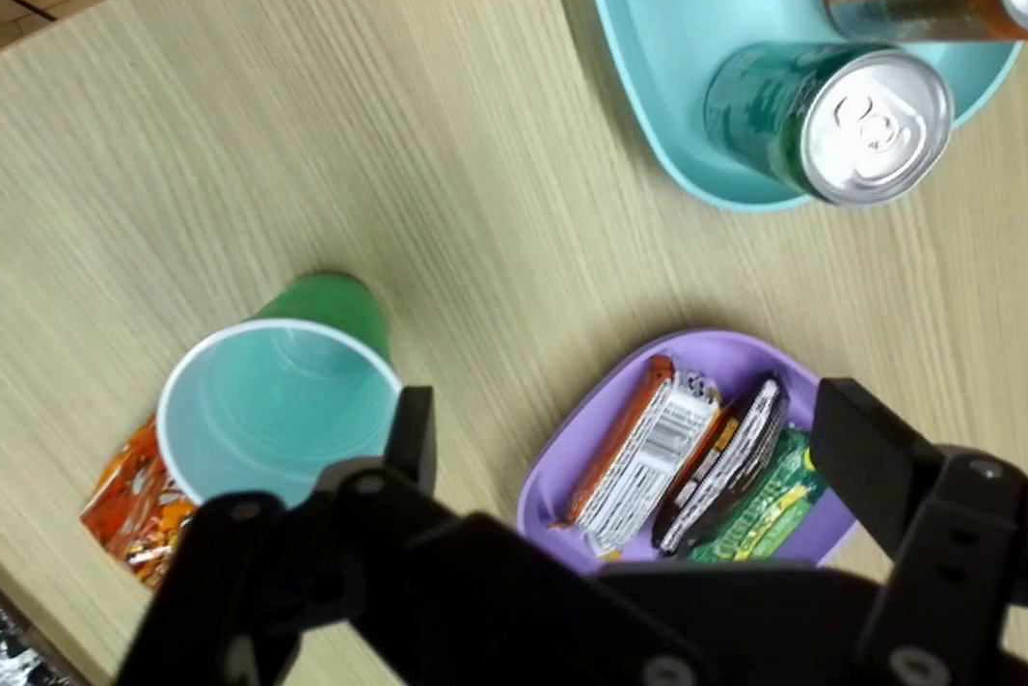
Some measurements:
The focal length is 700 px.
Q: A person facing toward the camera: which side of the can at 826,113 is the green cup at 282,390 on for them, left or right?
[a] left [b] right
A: b
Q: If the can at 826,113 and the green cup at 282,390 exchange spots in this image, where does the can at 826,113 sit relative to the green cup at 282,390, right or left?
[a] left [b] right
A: a
